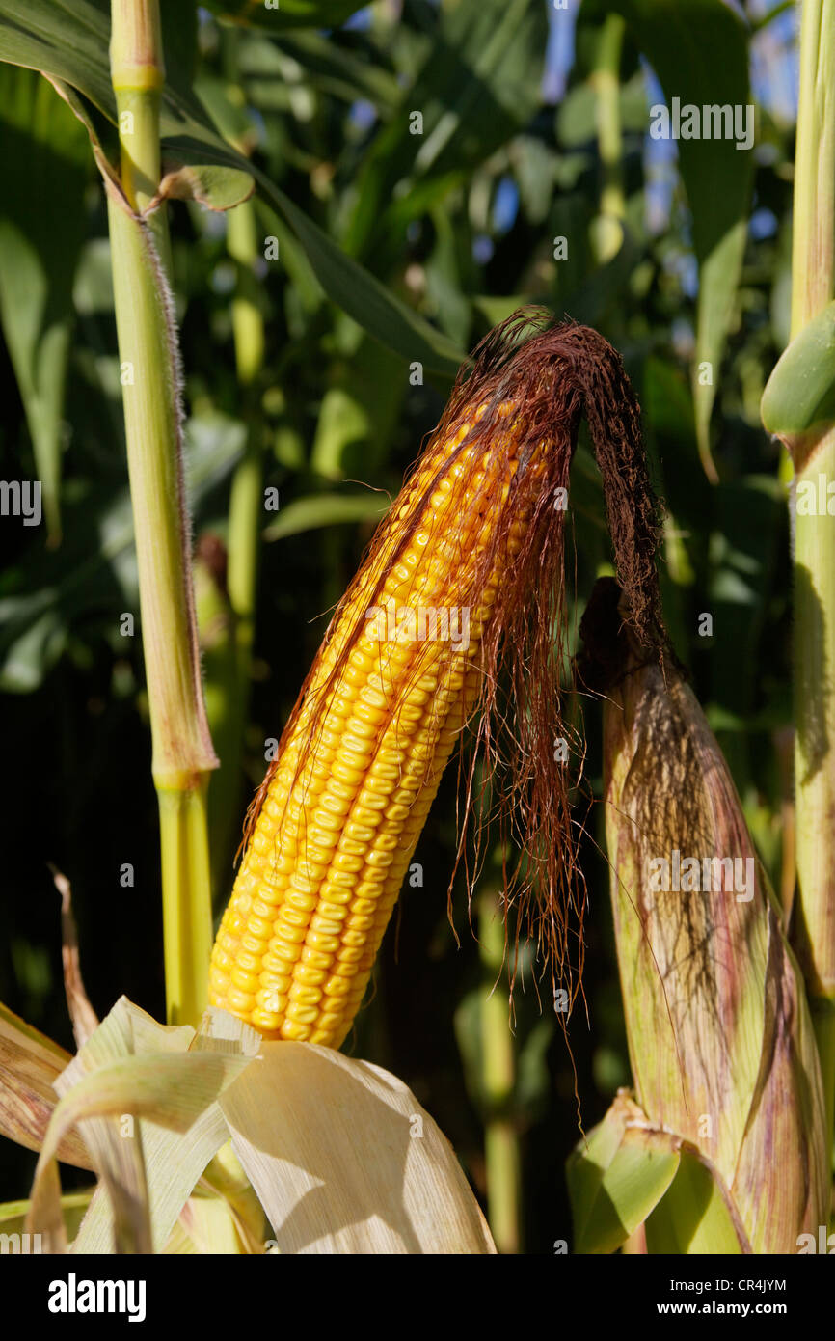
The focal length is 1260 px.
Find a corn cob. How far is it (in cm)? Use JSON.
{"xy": [415, 695], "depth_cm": 31.4}
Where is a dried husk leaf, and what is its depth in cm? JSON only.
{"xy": [347, 1158], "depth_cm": 32.3}
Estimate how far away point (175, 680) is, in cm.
33.2
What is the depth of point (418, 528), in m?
0.32
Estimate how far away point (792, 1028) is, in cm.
34.9
